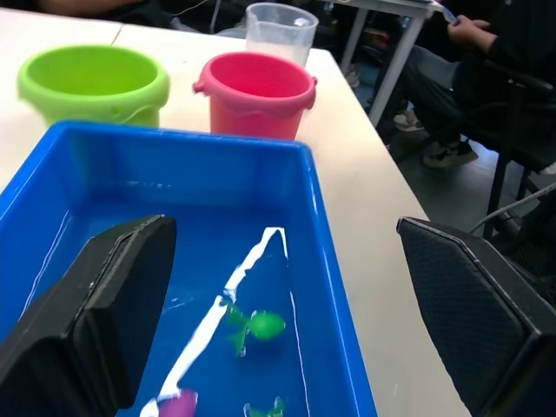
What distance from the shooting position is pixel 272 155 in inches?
9.69

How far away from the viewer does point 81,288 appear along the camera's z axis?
0.183ft

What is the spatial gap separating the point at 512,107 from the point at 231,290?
1101 mm

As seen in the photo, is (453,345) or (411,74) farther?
(411,74)

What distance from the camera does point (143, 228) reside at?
0.242 ft

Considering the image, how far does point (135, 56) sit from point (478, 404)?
1.101 feet

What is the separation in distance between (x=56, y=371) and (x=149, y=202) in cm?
22.4

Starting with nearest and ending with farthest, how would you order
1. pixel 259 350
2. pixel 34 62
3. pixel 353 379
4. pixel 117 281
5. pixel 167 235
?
pixel 117 281
pixel 167 235
pixel 353 379
pixel 259 350
pixel 34 62

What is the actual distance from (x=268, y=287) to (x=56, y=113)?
0.618ft

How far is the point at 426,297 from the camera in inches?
3.20

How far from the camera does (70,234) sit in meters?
0.225

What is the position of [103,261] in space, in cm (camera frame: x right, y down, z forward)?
(-3.2, 0.9, 6.2)

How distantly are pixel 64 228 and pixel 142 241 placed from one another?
19.4 cm

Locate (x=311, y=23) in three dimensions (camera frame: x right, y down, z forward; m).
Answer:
(0.040, -0.233, 0.412)

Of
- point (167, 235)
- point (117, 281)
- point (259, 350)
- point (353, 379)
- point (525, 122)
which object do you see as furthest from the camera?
point (525, 122)

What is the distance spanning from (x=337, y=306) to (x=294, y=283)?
0.061m

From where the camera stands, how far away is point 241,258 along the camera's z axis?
238 mm

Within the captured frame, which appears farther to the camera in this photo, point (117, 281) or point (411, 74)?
point (411, 74)

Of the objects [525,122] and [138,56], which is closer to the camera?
[138,56]

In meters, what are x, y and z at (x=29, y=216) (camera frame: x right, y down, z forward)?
(-0.138, 0.002, 0.186)

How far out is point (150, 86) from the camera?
0.259 metres

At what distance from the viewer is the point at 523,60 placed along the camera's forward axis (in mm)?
902

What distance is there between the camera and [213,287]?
0.214 meters
